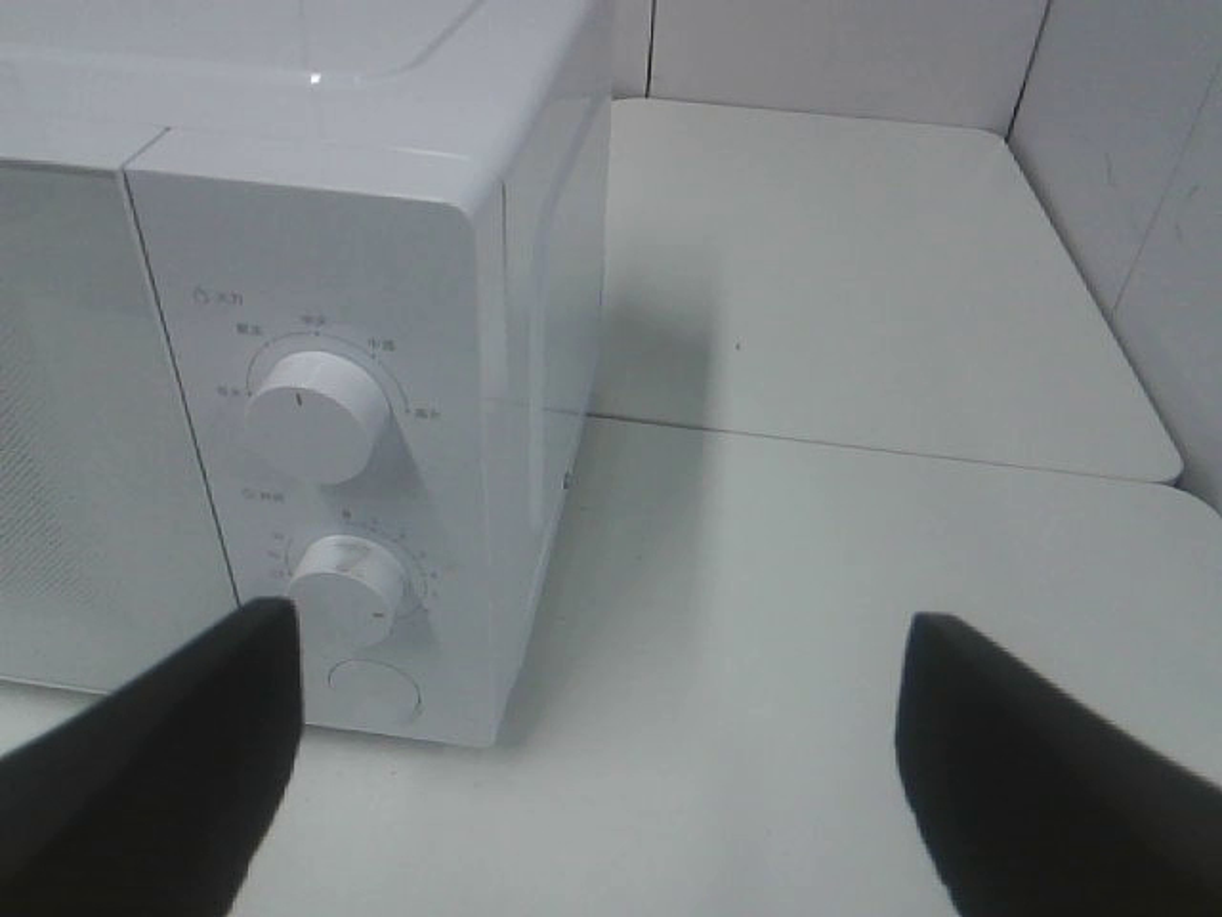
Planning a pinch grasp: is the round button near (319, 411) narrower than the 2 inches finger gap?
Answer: yep
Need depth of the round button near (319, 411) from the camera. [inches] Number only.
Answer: 10.4
